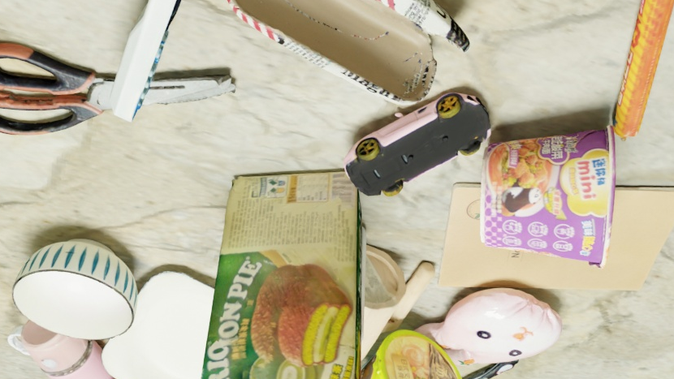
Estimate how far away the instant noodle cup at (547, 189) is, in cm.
59.8
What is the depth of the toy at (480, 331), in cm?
80.4
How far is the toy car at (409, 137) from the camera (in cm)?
60.1
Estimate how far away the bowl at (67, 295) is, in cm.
74.2
